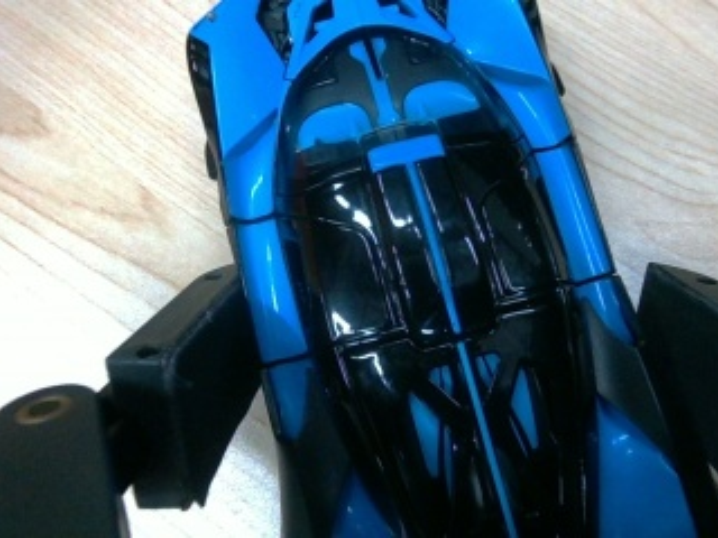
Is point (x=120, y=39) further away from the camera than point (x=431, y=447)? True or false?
True
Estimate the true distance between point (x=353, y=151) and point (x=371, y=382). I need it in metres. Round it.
0.03 metres
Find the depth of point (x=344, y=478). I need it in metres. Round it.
0.07 metres
